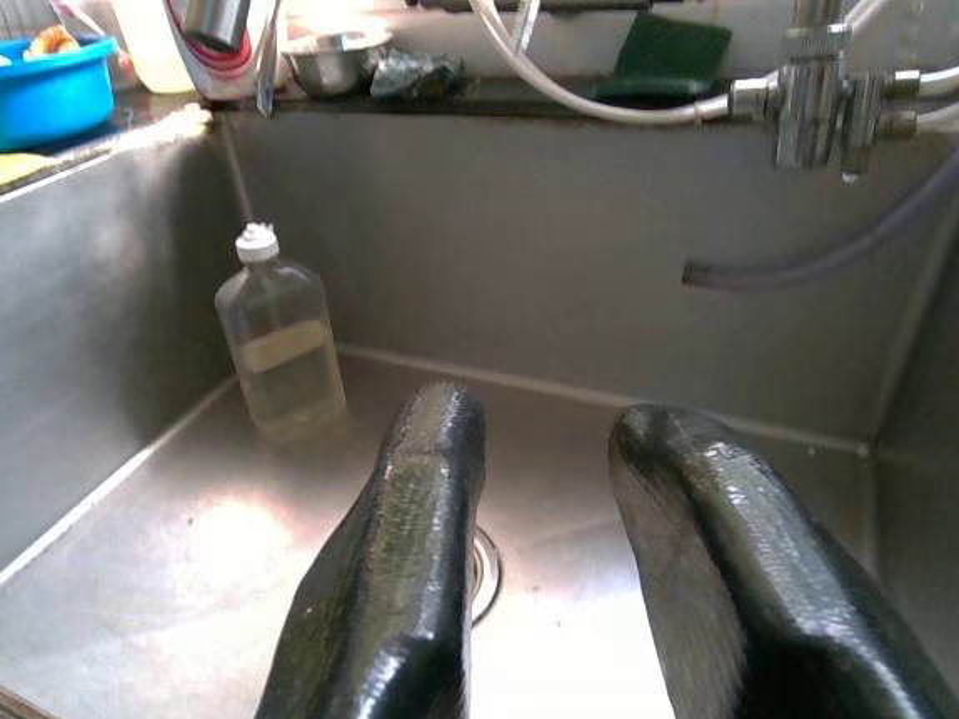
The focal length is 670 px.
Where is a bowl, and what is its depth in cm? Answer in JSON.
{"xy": [332, 65], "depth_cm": 49.4}
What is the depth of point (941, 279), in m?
0.367
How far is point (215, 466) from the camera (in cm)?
54.3
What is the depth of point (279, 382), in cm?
52.7
